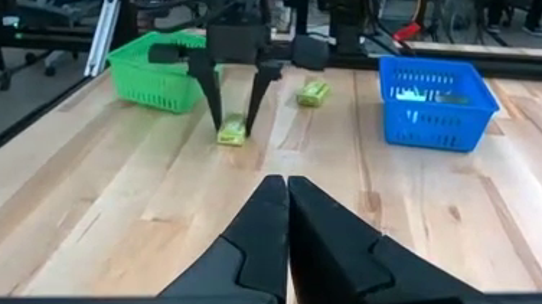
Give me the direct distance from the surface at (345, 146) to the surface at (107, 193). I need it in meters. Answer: About 0.248 m.
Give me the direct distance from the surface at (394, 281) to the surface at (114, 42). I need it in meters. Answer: About 0.737 m.
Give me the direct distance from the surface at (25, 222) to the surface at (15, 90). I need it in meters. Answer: About 2.567 m.
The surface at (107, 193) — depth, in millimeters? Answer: About 411 mm.
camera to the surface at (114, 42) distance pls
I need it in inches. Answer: About 28.5 in.
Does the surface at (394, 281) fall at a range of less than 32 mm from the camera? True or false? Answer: False.
